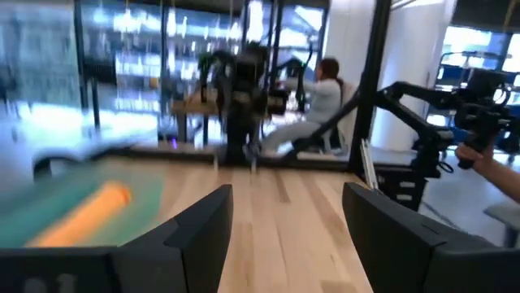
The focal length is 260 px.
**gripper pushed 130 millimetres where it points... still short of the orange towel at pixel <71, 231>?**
yes

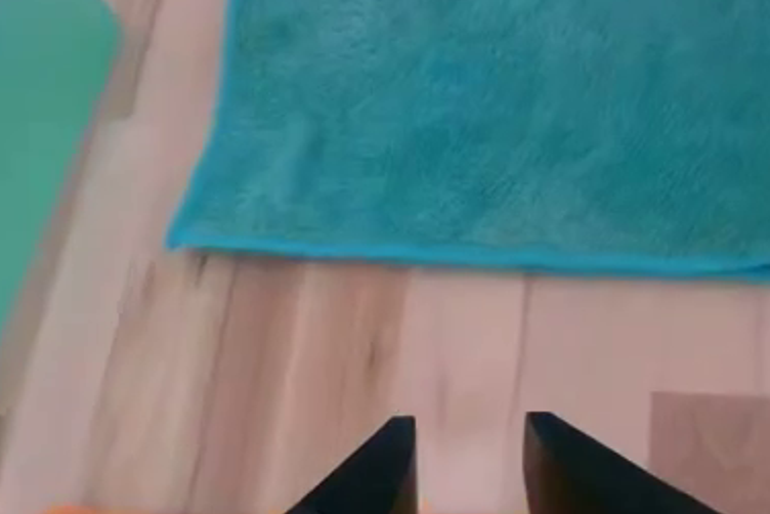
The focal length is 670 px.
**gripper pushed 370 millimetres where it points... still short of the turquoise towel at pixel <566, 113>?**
no

